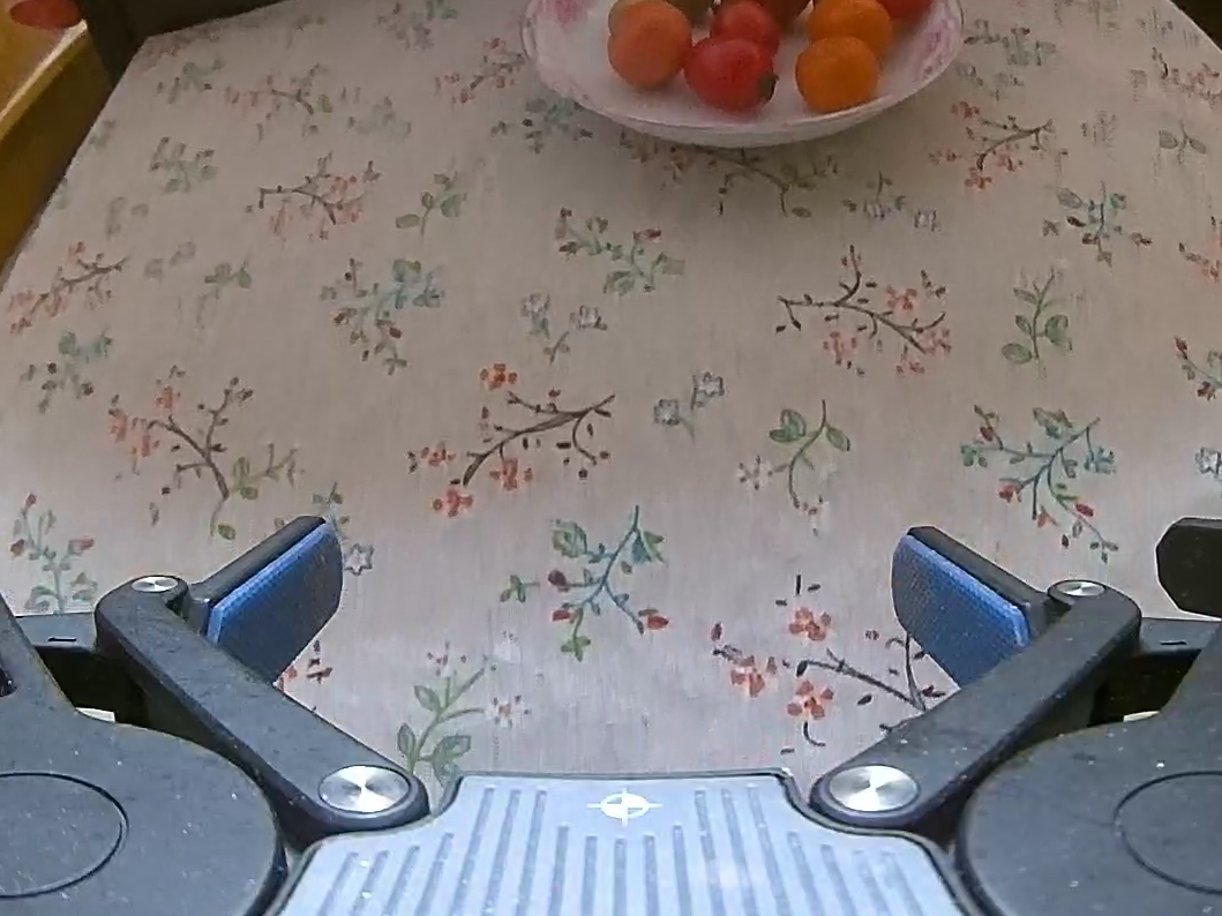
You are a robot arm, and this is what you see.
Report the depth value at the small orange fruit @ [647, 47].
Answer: ~32.5 centimetres.
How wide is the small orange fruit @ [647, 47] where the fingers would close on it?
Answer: ~3.1 centimetres.
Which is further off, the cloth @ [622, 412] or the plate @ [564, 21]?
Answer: The plate.
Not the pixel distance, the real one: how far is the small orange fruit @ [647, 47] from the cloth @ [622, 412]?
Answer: ~15.4 centimetres.
